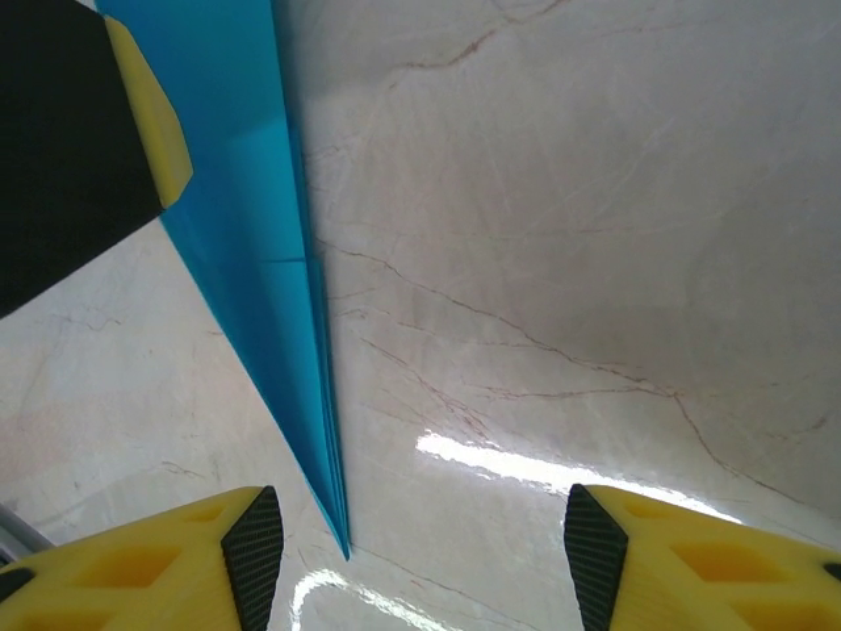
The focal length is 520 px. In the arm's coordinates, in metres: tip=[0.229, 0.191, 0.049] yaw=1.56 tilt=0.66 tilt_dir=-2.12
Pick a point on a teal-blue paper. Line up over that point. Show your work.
Teal-blue paper: at (238, 224)
Where the gripper would land: (517, 437)
Offset right in the image ~ -0.093 m
Offset up in the image ~ 0.055 m
Image right, in the arm's axes = (cos(yaw), sin(yaw)) = (cos(1.56), sin(1.56)) = (0.011, 1.000)
Image up, in the arm's axes = (-sin(yaw), cos(yaw)) = (-1.000, 0.011)
Move = offset right * image right + offset up * image up = -0.093 * (0.011, 1.000) + 0.055 * (-1.000, 0.011) = (-0.056, -0.092) m
Goal = tip + move = (0.229, 0.191) + (-0.056, -0.092) = (0.173, 0.099) m
Distance to move = sqrt((-0.056)**2 + (-0.092)**2) = 0.108 m
Lined up before the move (within 0.02 m)? 0.108 >= 0.02, so no
